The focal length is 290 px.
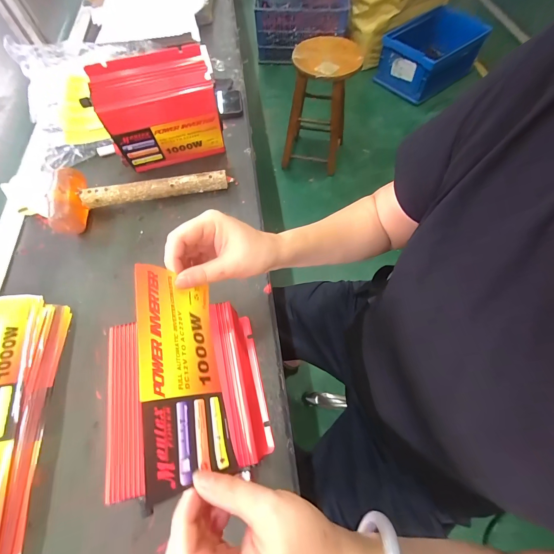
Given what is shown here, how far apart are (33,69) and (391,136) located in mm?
1488

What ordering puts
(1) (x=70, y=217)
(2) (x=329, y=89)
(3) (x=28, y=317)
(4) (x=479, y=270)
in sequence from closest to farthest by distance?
1. (4) (x=479, y=270)
2. (3) (x=28, y=317)
3. (1) (x=70, y=217)
4. (2) (x=329, y=89)

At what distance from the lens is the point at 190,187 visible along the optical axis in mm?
476

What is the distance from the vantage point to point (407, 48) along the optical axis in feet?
5.062

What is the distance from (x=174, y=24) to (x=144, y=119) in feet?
3.022

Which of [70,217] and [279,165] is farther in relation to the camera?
[279,165]

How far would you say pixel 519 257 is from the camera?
0.195 m

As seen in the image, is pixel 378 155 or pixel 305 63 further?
pixel 378 155

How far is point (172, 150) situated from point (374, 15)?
1676mm

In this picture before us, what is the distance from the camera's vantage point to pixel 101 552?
295 mm

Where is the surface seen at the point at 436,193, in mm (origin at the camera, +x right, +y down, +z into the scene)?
(146, -77, 265)

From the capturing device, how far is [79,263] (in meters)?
0.456

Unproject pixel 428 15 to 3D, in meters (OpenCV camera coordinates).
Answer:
(0.812, -1.402, 1.545)

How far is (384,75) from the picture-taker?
1602 mm

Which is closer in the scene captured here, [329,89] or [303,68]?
[303,68]

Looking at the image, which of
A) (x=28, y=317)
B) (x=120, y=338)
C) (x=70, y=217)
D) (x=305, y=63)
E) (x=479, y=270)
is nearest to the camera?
(x=479, y=270)

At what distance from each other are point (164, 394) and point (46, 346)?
26.8 cm

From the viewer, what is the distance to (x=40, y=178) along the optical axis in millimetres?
516

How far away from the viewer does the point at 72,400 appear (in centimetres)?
36.4

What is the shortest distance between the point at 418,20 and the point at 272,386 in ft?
6.709

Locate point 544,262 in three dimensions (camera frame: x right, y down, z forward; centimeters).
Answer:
(17.1, -0.9, 18.3)

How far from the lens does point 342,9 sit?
64.34 inches

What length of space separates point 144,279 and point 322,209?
1.266 m
